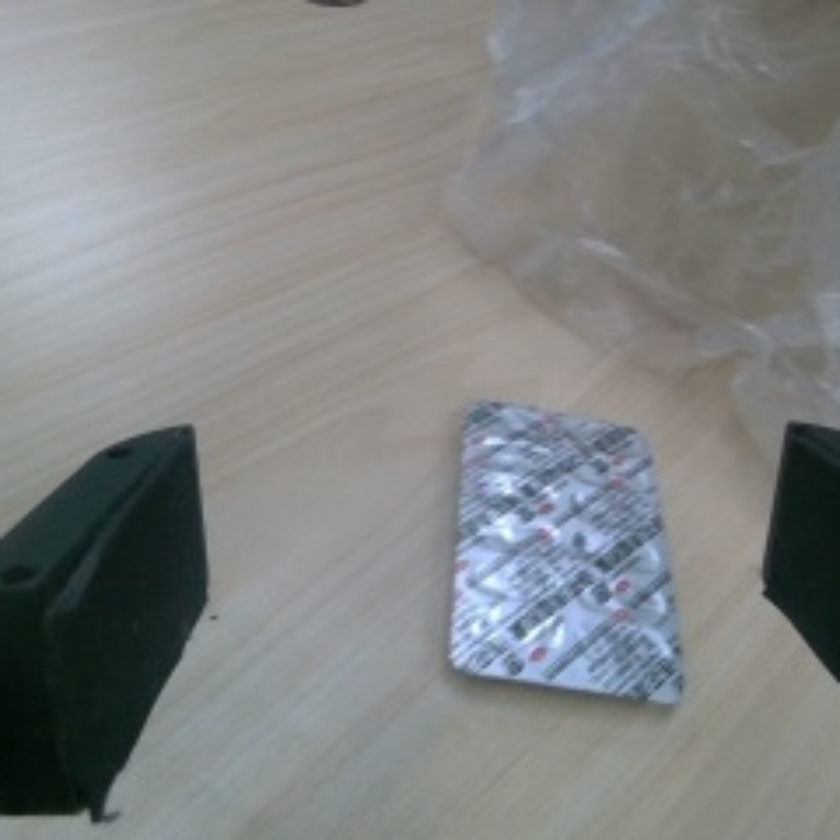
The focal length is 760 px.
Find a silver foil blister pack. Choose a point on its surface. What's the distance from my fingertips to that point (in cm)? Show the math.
Where the fingertips would meet: at (478, 470), depth ≈ 11.4 cm
Silver foil blister pack: at (565, 593), depth ≈ 18.9 cm
Forward = object depth - fingertip depth = 18.9 - 11.4 = 7.5 cm
Right of the fingertips ≈ 2.8 cm
Down from the fingertips ≈ 3.5 cm
Total distance = √(forward² + right² + down²) = √(7.5² + 2.8² + 3.5²) = 8.7 cm
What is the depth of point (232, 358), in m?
0.235
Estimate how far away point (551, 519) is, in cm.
20.2
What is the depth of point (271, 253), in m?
0.270
